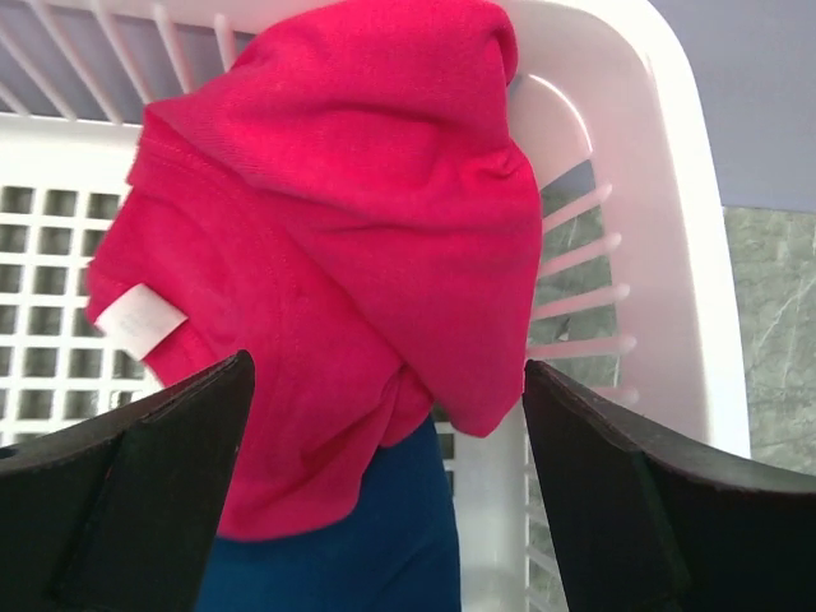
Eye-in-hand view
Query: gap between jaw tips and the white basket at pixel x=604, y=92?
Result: 13.1 centimeters.
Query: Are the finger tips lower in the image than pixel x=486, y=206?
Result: Yes.
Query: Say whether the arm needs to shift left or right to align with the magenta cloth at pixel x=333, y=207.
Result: Left.
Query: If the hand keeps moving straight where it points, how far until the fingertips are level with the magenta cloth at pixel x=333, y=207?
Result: 5.8 centimeters.
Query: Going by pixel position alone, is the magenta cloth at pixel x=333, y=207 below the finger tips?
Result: No.
